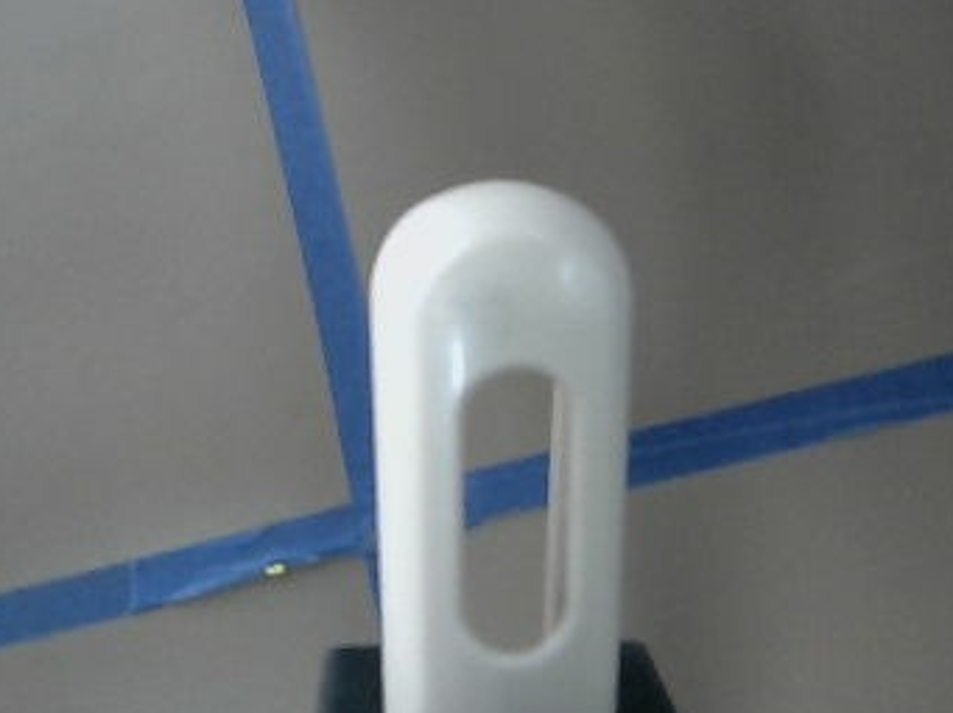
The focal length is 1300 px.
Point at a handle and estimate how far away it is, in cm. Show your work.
Position in the image: (501, 278)
Edges: (381, 555), (619, 555)
Apparent size = 619 - 381 = 238 px
Real size ≈ 2.5 cm
Depth = focal length * real size / apparent size = 1300 * 2.5 / 238 = 13.7 cm
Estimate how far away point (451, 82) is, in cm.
25.7
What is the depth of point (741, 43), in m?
0.250
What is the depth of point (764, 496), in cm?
23.4
